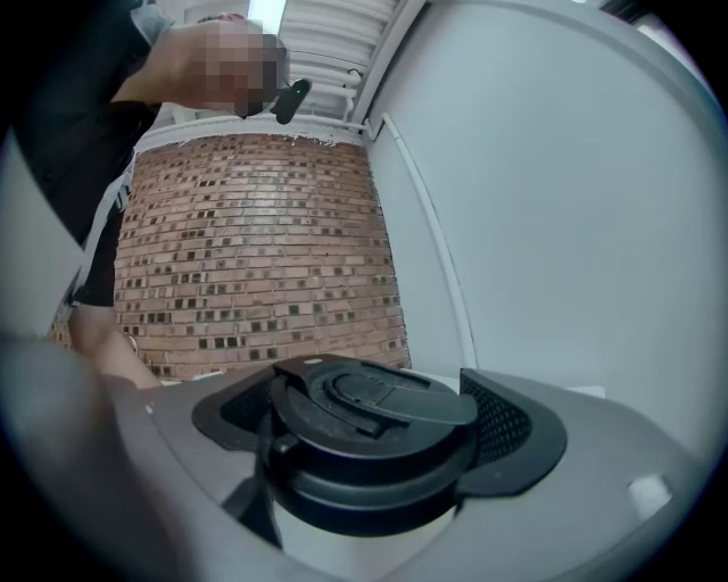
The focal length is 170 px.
### Give me the range from the camera to the black lid at (362,391).
Options: 8.0 centimetres | 3.8 centimetres | 16.8 centimetres
8.0 centimetres

### Give me the range from the camera to point (292,296).
Options: 75.8 centimetres | 34.5 centimetres | 51.1 centimetres | 23.2 centimetres
75.8 centimetres

### Give me the range from the camera to point (380,164).
Options: 105.4 centimetres | 66.1 centimetres
105.4 centimetres

### Give me the range from the camera to point (305,199).
Options: 152.9 centimetres | 90.7 centimetres
90.7 centimetres

### Give me the range from the camera to point (280,211).
Options: 83.1 centimetres | 40.9 centimetres
83.1 centimetres

### Give me the range from the camera to point (453,349).
Options: 143.8 centimetres | 95.1 centimetres | 62.9 centimetres | 41.6 centimetres
62.9 centimetres

